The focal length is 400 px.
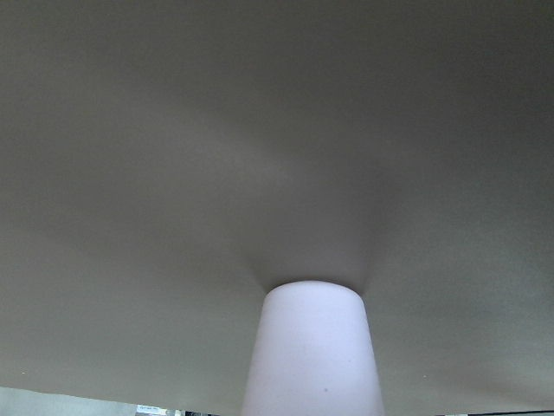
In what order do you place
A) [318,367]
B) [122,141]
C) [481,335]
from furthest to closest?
1. [481,335]
2. [318,367]
3. [122,141]

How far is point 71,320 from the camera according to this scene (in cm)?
33.6

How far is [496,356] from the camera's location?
0.35 meters

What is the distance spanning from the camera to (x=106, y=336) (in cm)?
37.7

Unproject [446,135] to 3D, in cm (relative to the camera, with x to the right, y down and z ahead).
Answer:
(5.4, -2.4, 12.8)

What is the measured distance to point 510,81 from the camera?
10.9 centimetres

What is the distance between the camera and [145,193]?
0.17 m

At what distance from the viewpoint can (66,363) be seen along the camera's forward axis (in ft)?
1.67

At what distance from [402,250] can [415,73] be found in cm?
10.6

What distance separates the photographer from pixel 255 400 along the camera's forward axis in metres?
0.19

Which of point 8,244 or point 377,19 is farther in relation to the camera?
point 8,244

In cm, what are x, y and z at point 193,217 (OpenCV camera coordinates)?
(-3.8, 0.3, 18.0)

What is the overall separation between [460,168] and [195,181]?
0.320 ft

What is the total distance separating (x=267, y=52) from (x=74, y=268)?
0.19 m

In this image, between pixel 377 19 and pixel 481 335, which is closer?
pixel 377 19

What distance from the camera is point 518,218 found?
16.5 centimetres

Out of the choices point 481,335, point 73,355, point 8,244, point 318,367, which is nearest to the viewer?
point 318,367

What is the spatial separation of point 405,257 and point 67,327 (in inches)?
11.96

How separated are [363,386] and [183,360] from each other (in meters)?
0.31

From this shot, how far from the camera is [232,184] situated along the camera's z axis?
157 millimetres

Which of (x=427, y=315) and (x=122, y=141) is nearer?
(x=122, y=141)

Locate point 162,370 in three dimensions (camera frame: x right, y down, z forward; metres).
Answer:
(-0.145, 0.201, 0.506)

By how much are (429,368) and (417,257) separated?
0.26 meters
